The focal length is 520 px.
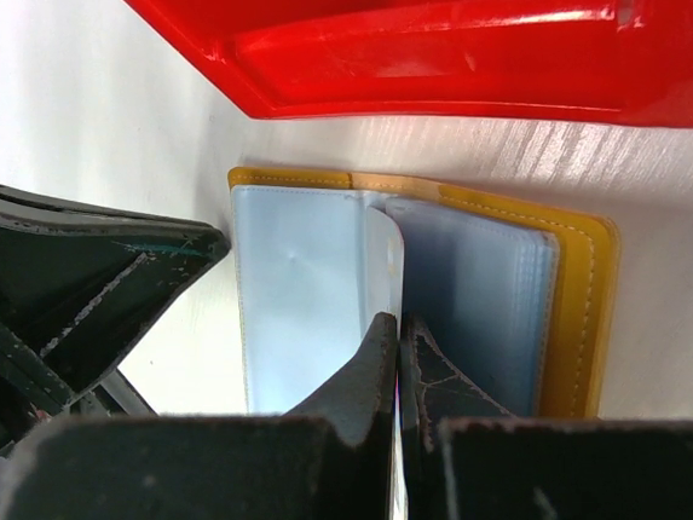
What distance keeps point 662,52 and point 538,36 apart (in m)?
0.020

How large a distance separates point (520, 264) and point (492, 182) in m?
0.025

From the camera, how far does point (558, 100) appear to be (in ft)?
0.310

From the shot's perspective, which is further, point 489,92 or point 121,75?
point 121,75

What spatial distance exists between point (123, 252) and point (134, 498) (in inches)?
6.80

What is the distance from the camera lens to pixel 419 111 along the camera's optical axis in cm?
11.9

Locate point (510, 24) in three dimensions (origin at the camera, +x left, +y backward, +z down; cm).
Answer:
(-2.8, -8.5, -3.9)

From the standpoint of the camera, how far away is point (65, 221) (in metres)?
0.173

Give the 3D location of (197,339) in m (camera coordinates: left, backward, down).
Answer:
(0.072, -0.265, 0.039)

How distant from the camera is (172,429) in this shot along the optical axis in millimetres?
35

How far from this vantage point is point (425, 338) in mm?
116

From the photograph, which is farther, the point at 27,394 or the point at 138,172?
the point at 138,172

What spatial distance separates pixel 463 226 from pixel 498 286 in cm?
1.9

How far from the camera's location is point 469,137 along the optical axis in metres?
0.141

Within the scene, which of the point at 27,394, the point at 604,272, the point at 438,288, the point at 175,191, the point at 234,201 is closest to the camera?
the point at 604,272

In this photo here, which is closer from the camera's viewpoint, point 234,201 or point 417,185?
point 417,185

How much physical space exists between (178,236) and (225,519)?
0.603ft

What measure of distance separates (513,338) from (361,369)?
0.180 ft

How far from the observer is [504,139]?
0.135m

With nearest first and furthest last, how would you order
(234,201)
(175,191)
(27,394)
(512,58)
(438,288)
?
(512,58) → (438,288) → (27,394) → (234,201) → (175,191)

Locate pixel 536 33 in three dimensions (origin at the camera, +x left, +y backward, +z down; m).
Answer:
(-0.032, -0.084, -0.038)

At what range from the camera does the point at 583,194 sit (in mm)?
124

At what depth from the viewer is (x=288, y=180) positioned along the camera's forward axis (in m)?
0.194
